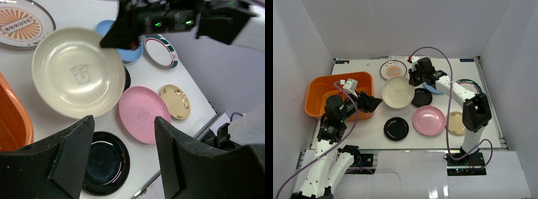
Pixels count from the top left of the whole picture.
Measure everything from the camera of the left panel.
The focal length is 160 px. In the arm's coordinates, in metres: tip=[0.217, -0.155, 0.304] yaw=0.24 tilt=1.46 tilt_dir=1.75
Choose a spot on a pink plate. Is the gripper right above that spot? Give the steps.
Pink plate: pixel (142, 114)
Spot straight below the gripper: (63, 168)
Offset right in the image ≈ 0.215 m
Offset up in the image ≈ 0.189 m
Image right, in the arm's axes = (cos(yaw), sin(yaw)) = (cos(0.24), sin(0.24)) = (0.971, 0.238)
Image up, in the arm's axes = (-sin(yaw), cos(yaw)) = (-0.238, 0.971)
Move = offset right × image right + offset up × image up = 0.215 × (0.971, 0.238) + 0.189 × (-0.238, 0.971) = (0.164, 0.235) m
Goal = tip + move = (0.217, -0.155) + (0.164, 0.235) = (0.381, 0.080) m
Distance to move = √(0.164² + 0.235²) = 0.287 m
Lined up (within 0.02 m)? 0.287 ≥ 0.02, so no
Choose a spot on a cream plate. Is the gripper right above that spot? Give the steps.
Cream plate: pixel (76, 79)
Spot straight below the gripper: (63, 168)
Offset right in the image ≈ -0.028 m, ignoring height (the point only appears right of the landing spot because of the viewpoint)
Offset up in the image ≈ 0.169 m
Image right, in the arm's axes = (cos(yaw), sin(yaw)) = (cos(0.24), sin(0.24)) = (0.971, 0.238)
Image up, in the arm's axes = (-sin(yaw), cos(yaw)) = (-0.238, 0.971)
Move = offset right × image right + offset up × image up = -0.028 × (0.971, 0.238) + 0.169 × (-0.238, 0.971) = (-0.067, 0.157) m
Goal = tip + move = (0.217, -0.155) + (-0.067, 0.157) = (0.150, 0.002) m
Distance to move = √((-0.067)² + 0.157²) = 0.171 m
Lined up (within 0.02 m)? 0.171 ≥ 0.02, so no
